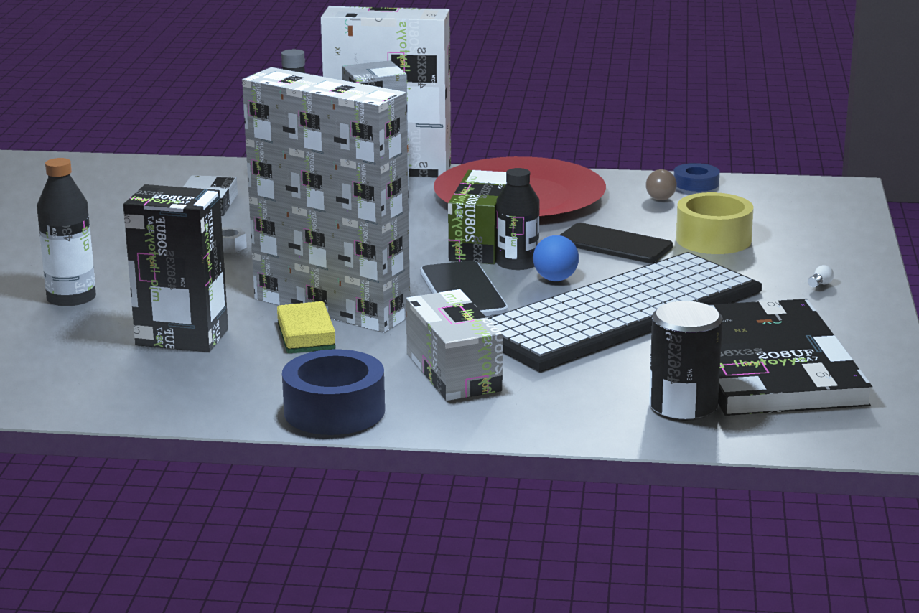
How far is it from the keyboard seen at (614, 309) over to the box seen at (454, 344)? [feet] Just the number.
0.9
Please tell me the depth of the keyboard seen at (614, 309) as seen from the camera. [feet] Just the number.
7.2
Which lies at a shorter distance from the camera: the nut seen at (233, 240) or the box seen at (454, 344)?
box
